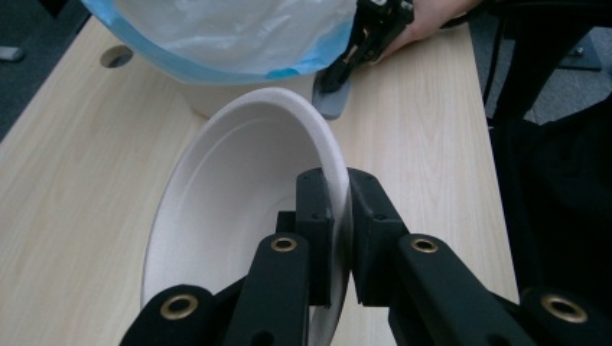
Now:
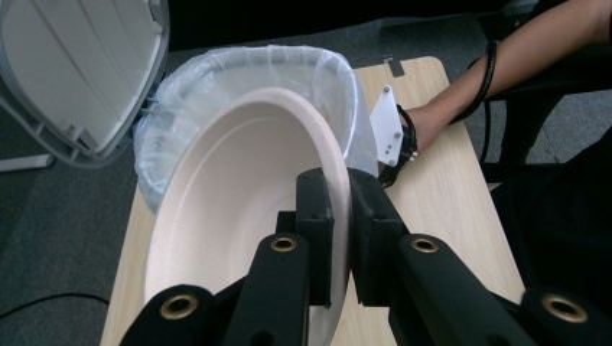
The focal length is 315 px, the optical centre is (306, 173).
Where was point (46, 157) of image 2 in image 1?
[15, 51]
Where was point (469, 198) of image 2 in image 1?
[459, 106]
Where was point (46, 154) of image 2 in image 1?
[16, 47]
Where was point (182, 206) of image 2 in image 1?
moved
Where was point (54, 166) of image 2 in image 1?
[22, 61]
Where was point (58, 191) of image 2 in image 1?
[19, 87]
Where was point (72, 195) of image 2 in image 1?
[34, 95]
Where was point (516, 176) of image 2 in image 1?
[512, 119]
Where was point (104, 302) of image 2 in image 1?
hidden
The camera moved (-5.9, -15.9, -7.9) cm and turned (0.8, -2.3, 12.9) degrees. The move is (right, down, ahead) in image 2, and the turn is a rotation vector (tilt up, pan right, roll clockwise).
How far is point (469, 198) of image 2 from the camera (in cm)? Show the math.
Same point in image 1: (459, 106)
Lens distortion: small
With the camera's turn undone = (459, 106) rotated by (-0.8, 2.3, -12.9) degrees = (455, 75)
Parallax in y = 75 − 198 = -123 px
Pixels from centre = 75 − 173 = -98 px
Depth = (focal length × move down − pixels from centre × move ahead) / parallax = (315 × (-15.9) − (-98) × (-7.9)) / (-123) = (-5008.5 − 774.2) / (-123) = -5782.7 / (-123) = 47.0 cm
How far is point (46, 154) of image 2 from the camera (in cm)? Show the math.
Same point in image 1: (16, 47)
Lens distortion: small
With the camera's turn undone = (16, 47) rotated by (-0.8, 2.3, -12.9) degrees = (20, 120)
Parallax in y = 120 − 154 = -34 px
Pixels from centre = 120 − 173 = -53 px
Depth = (focal length × move down − pixels from centre × move ahead) / parallax = (315 × (-15.9) − (-53) × (-7.9)) / (-34) = (-5008.5 − 418.7) / (-34) = -5427.2 / (-34) = 159.6 cm
